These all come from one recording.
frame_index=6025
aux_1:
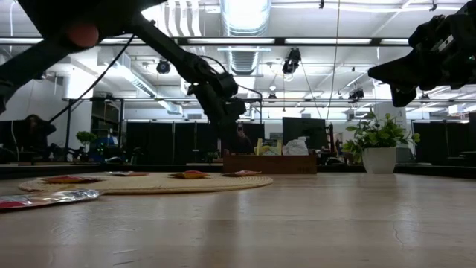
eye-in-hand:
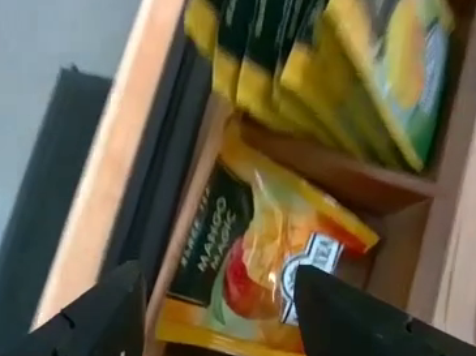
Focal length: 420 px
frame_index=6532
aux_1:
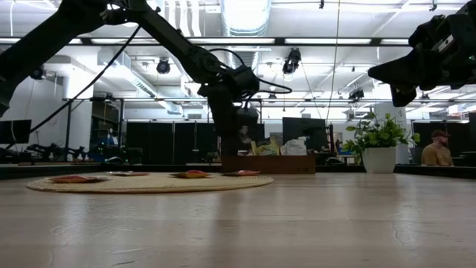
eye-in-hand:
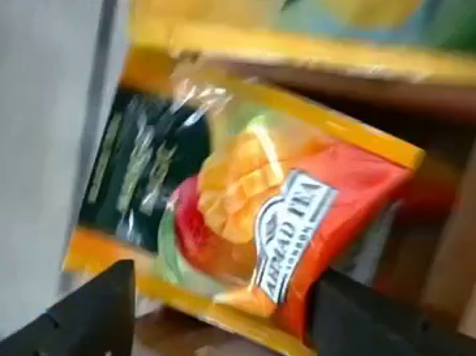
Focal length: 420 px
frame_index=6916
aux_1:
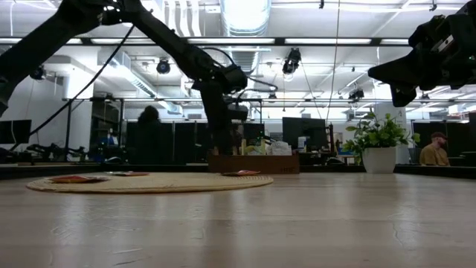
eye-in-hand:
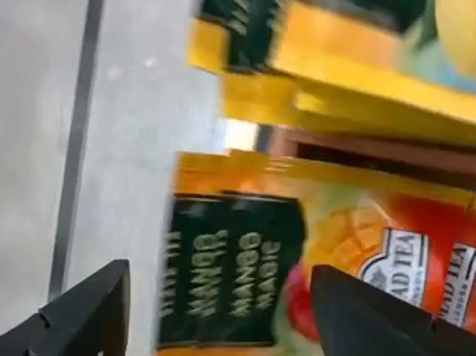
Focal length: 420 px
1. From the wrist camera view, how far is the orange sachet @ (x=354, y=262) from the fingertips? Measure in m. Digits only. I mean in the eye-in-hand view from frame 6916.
0.037
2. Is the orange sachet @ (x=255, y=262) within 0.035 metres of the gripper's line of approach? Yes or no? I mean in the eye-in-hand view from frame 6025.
yes
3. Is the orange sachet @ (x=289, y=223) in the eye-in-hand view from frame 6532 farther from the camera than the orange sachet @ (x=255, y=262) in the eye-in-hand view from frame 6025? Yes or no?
no
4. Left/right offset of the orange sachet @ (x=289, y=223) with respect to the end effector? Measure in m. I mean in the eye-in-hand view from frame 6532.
0.015 to the right
